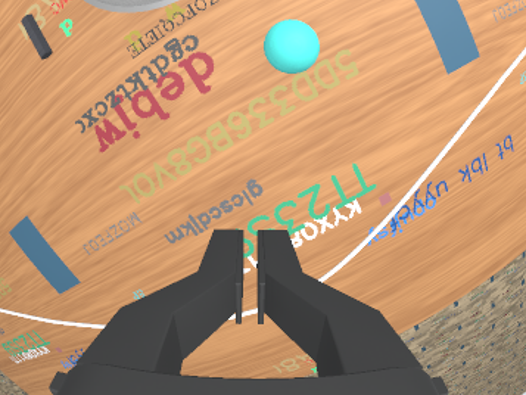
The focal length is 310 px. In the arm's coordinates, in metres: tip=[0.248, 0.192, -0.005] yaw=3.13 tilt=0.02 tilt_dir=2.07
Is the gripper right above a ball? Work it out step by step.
Ball: pixel (290, 46)
Going straight down, the gripper lands at: (249, 192)
Error right in the picture ~ 0.017 m
Error up in the picture ~ 0.078 m
Picture right, in the arm's axes = (cos(yaw), sin(yaw)) = (cos(3.13), sin(3.13)) = (-1.000, 0.012)
Picture up, in the arm's axes = (-sin(yaw), cos(yaw)) = (-0.012, -1.000)
Move = error right * picture right + error up * picture up = 0.017 * (-1.000, 0.012) + 0.078 * (-0.012, -1.000) = (-0.018, -0.078) m
Goal = tip + move = (0.248, 0.192) + (-0.018, -0.078) = (0.230, 0.114) m
Length of the move = sqrt((-0.018)**2 + (-0.078)**2) = 0.080 m
Lined up (within 0.02 m)? 0.080 >= 0.02, so no
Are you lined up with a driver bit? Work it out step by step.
Driver bit: pixel (36, 36)
Going straight down, the gripper lands at: (249, 192)
Error right in the picture ~ -0.123 m
Error up in the picture ~ 0.098 m
Picture right, in the arm's axes = (cos(yaw), sin(yaw)) = (cos(3.13), sin(3.13)) = (-1.000, 0.012)
Picture up, in the arm's axes = (-sin(yaw), cos(yaw)) = (-0.012, -1.000)
Move = error right * picture right + error up * picture up = -0.123 * (-1.000, 0.012) + 0.098 * (-0.012, -1.000) = (0.122, -0.099) m
Goal = tip + move = (0.248, 0.192) + (0.122, -0.099) = (0.370, 0.093) m
Length of the move = sqrt(0.122**2 + (-0.099)**2) = 0.157 m
Lined up (within 0.02 m)? 0.157 >= 0.02, so no
